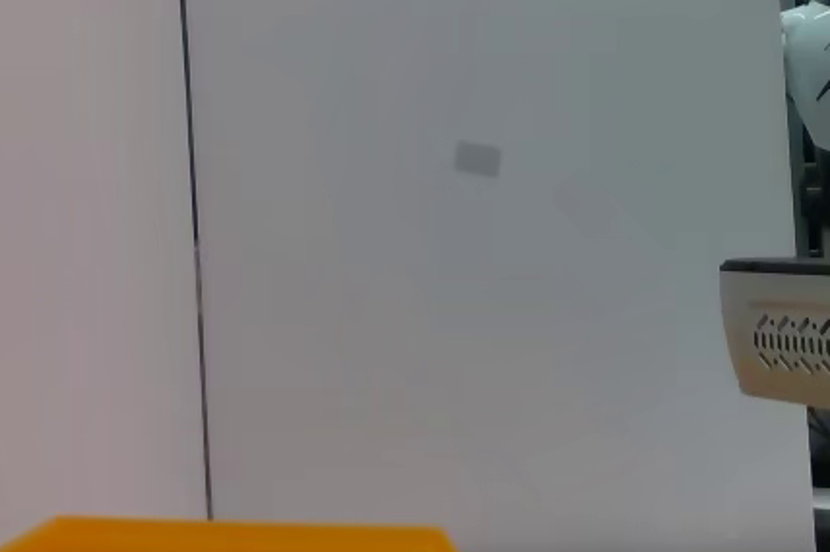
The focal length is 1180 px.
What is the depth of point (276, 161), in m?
0.778
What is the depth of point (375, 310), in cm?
77.7
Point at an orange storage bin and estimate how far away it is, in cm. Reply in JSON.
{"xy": [68, 545], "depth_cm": 51.6}
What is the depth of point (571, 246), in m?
0.759
